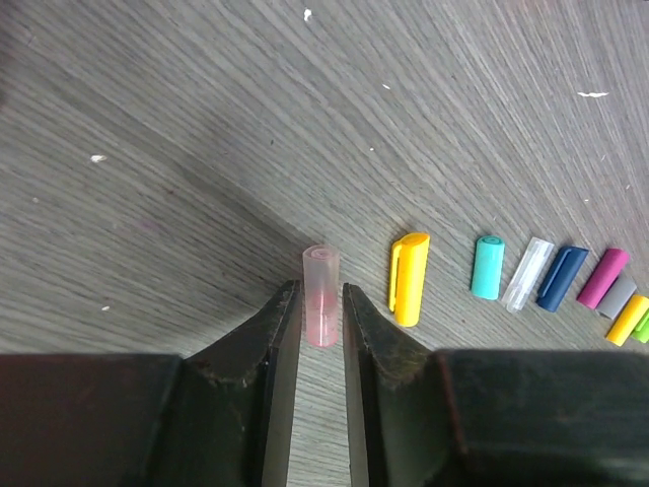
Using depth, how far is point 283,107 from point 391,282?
~3.4 inches

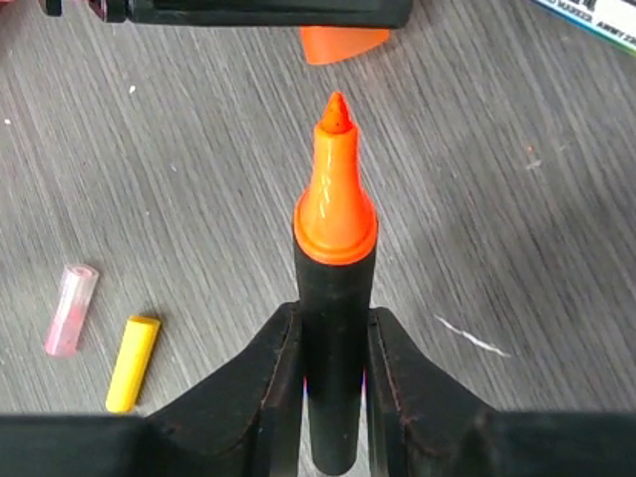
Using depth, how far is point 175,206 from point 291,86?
~2.6 inches

